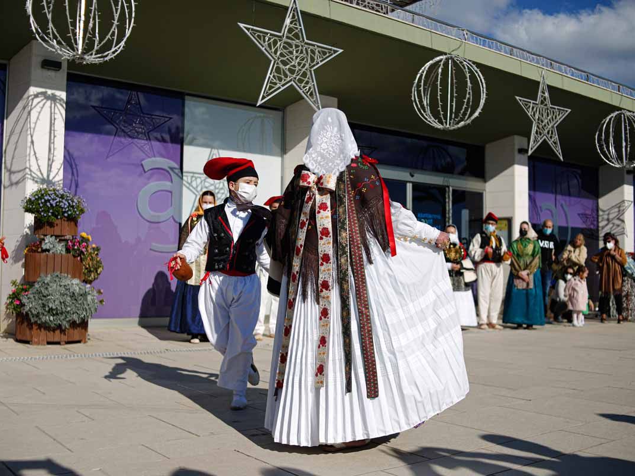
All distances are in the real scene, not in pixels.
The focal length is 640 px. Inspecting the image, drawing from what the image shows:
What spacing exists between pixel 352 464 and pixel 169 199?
8.58m

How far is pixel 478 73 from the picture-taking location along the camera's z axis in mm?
9512

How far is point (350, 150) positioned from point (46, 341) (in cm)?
574

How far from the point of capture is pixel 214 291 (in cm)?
500

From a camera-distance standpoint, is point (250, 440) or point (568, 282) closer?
point (250, 440)

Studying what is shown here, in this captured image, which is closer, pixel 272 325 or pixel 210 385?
pixel 210 385

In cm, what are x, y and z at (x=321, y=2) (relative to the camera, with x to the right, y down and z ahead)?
(6, -338, 916)

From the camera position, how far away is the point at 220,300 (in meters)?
4.99

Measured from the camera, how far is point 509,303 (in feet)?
40.2

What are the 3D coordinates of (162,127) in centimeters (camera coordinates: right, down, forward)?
(-275, -197, 1134)

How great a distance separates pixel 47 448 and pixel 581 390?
172 inches

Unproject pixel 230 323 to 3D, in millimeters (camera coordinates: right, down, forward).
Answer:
(-684, 677, 5030)

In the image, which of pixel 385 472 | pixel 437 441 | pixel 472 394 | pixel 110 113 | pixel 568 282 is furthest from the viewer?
pixel 568 282

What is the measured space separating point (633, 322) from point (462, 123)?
26.1ft

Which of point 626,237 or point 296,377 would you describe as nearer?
point 296,377

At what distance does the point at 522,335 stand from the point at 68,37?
858 centimetres

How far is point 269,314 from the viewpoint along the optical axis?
425 inches

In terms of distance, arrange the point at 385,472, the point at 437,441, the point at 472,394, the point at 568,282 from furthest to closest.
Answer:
the point at 568,282 > the point at 472,394 > the point at 437,441 > the point at 385,472

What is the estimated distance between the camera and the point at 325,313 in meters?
3.80

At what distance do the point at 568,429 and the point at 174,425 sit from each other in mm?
2621

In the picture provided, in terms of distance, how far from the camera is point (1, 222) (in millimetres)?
9751

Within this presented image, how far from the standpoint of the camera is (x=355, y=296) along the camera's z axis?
383 centimetres

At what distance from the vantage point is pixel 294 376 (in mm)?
3758
